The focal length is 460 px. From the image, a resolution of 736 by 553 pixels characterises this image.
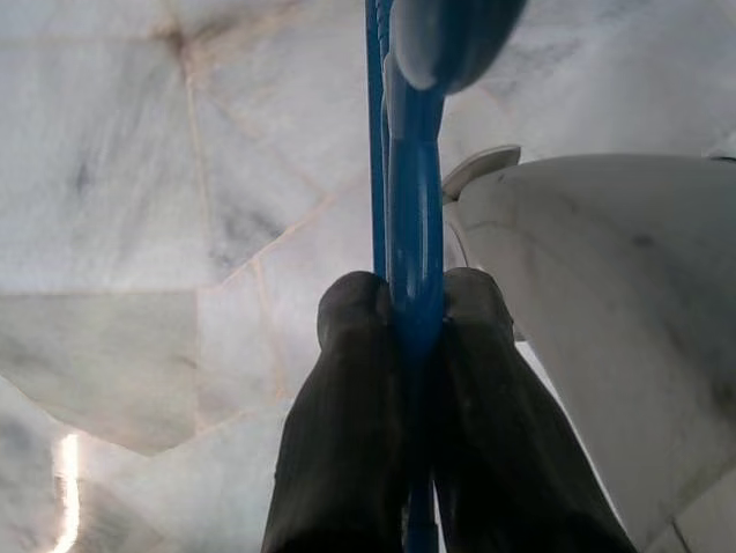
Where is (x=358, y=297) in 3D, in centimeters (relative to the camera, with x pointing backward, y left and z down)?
(-7.9, 0.2, 0.4)

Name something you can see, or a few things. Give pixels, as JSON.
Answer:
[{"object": "blue hanger", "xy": [415, 230]}]

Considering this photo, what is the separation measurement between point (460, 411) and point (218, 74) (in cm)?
60.8

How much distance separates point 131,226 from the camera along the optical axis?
61.4 centimetres

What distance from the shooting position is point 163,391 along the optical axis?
67.9cm

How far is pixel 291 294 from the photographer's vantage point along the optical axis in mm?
628

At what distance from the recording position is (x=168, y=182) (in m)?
0.60

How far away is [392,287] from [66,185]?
2.232 feet

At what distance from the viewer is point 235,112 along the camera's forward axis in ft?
1.89

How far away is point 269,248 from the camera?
2.008 feet

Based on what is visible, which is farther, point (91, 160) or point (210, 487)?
point (210, 487)

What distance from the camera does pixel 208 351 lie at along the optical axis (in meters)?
0.66

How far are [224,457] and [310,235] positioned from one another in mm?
379

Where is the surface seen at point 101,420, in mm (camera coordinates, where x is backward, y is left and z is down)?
(-701, 412, 222)

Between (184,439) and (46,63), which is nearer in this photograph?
(46,63)

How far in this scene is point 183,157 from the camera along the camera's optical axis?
1.938 feet

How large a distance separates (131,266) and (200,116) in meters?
0.23

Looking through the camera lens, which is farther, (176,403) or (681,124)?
(176,403)
